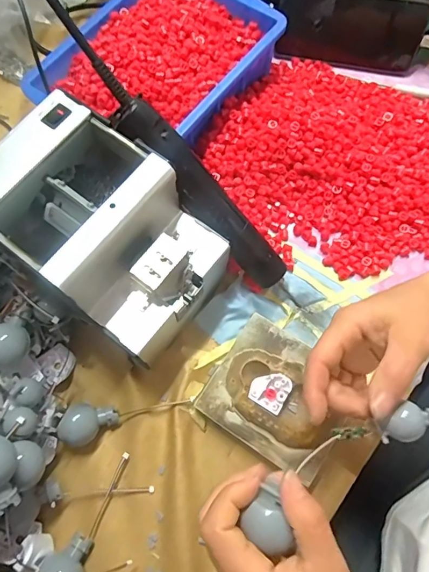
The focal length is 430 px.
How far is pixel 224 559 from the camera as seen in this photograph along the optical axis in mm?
231

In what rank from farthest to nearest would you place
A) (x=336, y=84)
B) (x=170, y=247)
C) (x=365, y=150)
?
1. (x=336, y=84)
2. (x=365, y=150)
3. (x=170, y=247)

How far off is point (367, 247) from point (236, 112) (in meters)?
0.199

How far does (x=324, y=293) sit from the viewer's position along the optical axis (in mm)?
436

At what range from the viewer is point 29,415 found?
337 mm

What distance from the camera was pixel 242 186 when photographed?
0.452 meters

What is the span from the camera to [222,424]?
0.375 metres

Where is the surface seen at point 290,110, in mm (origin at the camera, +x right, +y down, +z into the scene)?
(81, -189, 466)

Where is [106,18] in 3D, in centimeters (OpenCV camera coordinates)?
(-12.3, -30.5, 48.4)

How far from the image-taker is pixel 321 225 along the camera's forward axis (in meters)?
0.457

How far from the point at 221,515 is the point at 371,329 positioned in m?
0.147

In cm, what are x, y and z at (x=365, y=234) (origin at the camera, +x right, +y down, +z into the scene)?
(15.5, -5.3, 44.7)

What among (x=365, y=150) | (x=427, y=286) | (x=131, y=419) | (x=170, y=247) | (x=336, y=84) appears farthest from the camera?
(x=336, y=84)

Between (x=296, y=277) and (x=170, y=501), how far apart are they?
23.9cm

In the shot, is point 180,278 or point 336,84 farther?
point 336,84

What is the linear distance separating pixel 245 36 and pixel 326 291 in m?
0.303

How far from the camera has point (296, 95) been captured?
48.5cm

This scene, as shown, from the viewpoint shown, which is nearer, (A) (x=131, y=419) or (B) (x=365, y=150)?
(A) (x=131, y=419)

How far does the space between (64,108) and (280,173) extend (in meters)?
0.226

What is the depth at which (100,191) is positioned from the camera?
395mm

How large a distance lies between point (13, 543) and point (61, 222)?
27.3 centimetres

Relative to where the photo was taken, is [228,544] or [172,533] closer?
[228,544]

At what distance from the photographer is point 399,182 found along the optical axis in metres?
0.452
